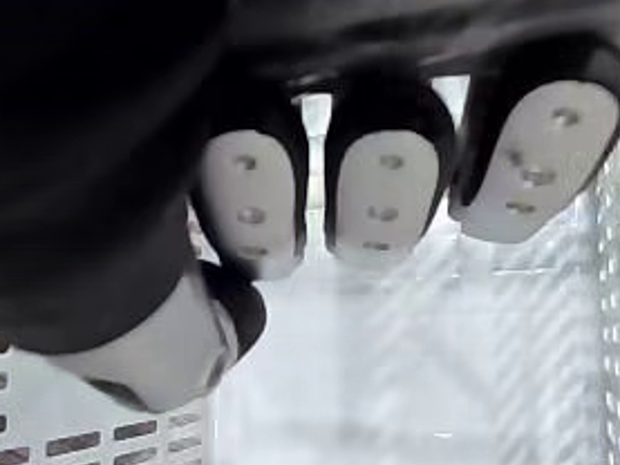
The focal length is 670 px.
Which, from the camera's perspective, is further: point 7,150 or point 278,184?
point 278,184

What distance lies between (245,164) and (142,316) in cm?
2.4

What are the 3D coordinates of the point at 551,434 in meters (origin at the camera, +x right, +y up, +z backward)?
(0.124, -0.105, -0.352)

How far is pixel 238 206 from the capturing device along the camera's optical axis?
9.7 centimetres

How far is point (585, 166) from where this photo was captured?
89 mm

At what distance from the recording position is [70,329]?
0.270ft

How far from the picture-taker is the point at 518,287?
373 millimetres

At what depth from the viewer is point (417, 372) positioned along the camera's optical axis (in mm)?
377

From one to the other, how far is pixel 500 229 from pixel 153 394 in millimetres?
62

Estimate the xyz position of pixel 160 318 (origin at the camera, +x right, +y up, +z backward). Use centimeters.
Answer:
(-2.1, -1.2, -9.1)

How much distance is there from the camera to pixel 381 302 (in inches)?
15.31

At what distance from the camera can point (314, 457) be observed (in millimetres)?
381

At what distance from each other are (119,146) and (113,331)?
0.032m

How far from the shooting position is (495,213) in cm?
10.3

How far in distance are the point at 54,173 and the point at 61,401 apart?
24.7 centimetres

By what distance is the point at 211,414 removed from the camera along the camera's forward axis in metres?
0.390

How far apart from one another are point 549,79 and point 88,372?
0.072 metres

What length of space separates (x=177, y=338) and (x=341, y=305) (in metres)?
0.298

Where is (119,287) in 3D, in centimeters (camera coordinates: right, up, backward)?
(-2.3, -0.7, -7.9)
